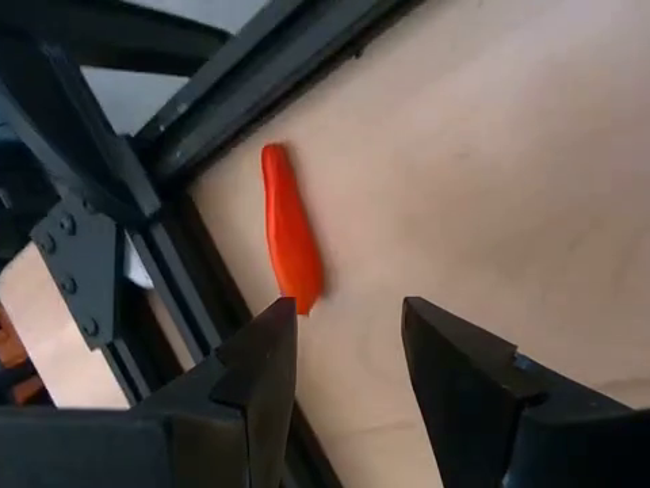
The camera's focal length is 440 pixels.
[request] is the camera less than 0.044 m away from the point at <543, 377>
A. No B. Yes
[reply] A
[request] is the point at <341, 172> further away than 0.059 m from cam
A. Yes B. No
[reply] A
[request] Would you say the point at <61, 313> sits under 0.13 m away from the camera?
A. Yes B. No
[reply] B
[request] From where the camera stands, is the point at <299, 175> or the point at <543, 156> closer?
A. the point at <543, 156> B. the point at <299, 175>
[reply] A
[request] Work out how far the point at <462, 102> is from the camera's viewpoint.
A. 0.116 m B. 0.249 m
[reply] A
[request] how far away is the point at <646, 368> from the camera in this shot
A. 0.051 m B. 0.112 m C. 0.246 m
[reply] B
